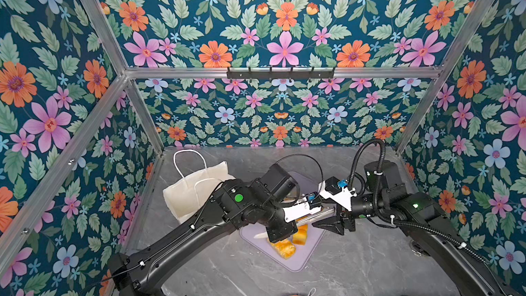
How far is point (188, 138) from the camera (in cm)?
123.0
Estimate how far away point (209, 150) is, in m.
1.247
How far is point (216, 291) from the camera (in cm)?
83.2
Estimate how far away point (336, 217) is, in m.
0.591
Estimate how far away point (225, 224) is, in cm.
43.4
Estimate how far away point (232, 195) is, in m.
0.456
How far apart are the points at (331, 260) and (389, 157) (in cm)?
60.7
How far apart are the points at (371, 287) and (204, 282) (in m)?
0.562
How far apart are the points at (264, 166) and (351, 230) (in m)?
0.624
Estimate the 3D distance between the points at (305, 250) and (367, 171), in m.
0.453
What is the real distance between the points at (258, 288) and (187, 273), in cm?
25.4
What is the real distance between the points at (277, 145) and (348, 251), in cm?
60.4
